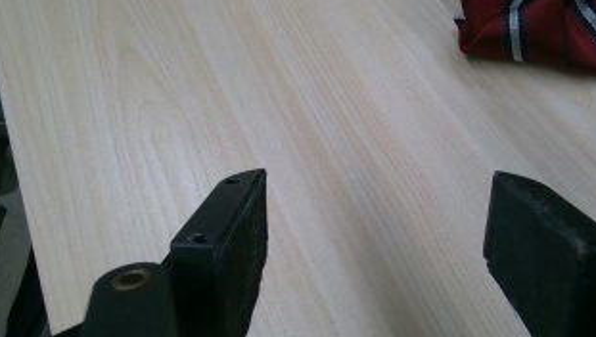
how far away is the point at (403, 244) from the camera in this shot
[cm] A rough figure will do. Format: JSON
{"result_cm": 16}
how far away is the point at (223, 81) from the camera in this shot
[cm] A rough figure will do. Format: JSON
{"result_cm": 20}
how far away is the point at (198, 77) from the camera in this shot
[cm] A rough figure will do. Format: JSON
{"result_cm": 21}
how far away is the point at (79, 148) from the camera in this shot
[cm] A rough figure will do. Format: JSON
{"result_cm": 21}
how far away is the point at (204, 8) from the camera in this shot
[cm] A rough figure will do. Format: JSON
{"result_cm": 22}
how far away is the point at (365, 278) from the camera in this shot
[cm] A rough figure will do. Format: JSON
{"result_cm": 16}
